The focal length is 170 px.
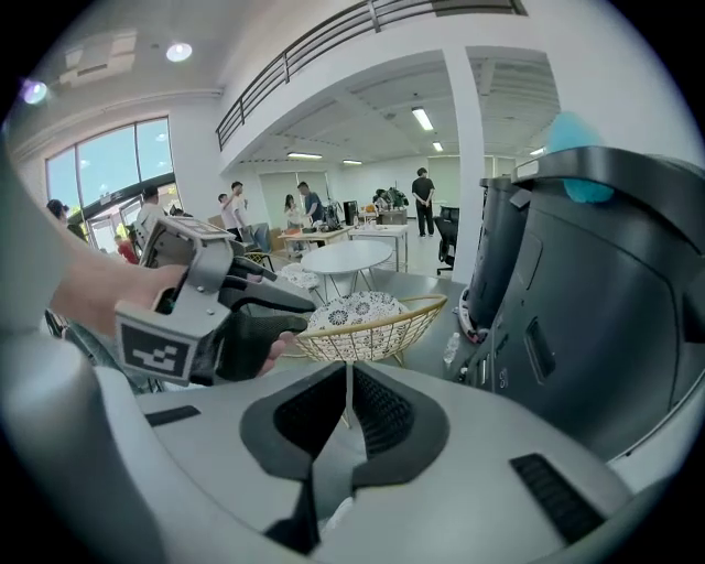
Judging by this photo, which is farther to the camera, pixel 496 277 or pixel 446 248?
pixel 446 248

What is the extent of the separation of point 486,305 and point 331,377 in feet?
3.984

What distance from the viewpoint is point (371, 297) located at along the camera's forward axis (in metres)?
0.790

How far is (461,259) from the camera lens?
1.593 metres

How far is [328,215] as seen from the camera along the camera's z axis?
301.5 cm

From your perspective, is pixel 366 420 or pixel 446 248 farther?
pixel 446 248

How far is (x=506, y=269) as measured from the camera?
0.739m

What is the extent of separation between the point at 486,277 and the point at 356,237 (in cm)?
178.4

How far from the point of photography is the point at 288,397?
61 mm

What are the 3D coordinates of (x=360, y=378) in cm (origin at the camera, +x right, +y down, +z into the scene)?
(0.5, 5.9, 9.1)

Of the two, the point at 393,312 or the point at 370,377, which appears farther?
the point at 393,312

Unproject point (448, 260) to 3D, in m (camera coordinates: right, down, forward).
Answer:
(1.335, -0.259, 2.089)

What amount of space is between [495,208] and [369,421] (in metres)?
1.122

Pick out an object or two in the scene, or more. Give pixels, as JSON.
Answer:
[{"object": "upper-floor railing", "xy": [332, 33]}]

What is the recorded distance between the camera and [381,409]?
0.240ft

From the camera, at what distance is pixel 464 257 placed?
61.20 inches

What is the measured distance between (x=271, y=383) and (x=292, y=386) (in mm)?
10

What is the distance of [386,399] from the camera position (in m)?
0.071
